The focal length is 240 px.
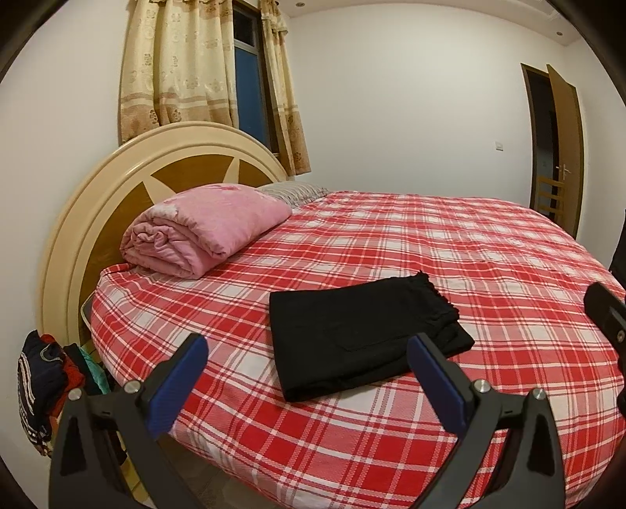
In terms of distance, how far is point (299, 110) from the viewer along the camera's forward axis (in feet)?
5.862

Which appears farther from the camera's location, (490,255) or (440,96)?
(440,96)

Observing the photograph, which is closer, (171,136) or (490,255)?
(490,255)

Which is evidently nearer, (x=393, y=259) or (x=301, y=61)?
(x=393, y=259)

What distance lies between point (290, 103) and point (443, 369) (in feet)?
6.778

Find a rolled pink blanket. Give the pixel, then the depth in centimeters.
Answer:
(203,230), 56.4 centimeters

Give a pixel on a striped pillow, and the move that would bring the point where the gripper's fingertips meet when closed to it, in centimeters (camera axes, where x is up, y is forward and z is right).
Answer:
[294,192], offset (43.2, 110.3, -6.4)

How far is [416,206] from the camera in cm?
106.7

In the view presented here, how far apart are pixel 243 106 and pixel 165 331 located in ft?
5.223

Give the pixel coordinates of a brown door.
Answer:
(562, 144)

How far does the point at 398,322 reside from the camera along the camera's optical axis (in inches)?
13.53

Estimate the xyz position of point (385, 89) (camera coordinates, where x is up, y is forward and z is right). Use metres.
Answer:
(1.580, 1.614, 0.705)

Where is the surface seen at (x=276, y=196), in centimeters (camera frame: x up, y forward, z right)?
(34.6, 113.0, -14.7)

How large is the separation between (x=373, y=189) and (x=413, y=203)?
2.929ft

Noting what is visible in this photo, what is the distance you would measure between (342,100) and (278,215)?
61.68 inches

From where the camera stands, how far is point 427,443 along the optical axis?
0.638ft

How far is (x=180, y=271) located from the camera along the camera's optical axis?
1.945 ft

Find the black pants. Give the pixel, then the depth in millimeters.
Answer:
(360,336), 331 millimeters

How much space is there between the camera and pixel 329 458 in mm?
210

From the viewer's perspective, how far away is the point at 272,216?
2.818 feet

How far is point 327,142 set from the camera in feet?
6.146
